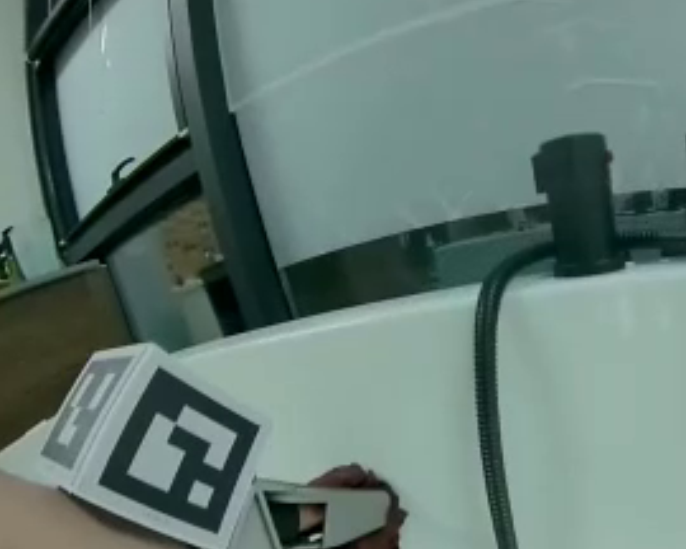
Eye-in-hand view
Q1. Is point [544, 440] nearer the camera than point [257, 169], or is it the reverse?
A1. Point [544, 440].

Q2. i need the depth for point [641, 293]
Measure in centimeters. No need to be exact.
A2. 16 centimetres.

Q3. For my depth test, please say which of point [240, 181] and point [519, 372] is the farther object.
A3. Point [240, 181].

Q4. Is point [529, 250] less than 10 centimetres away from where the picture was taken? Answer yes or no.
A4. No.

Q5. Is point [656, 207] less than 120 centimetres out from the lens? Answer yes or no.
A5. Yes.

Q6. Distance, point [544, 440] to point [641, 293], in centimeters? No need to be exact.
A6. 10 centimetres.

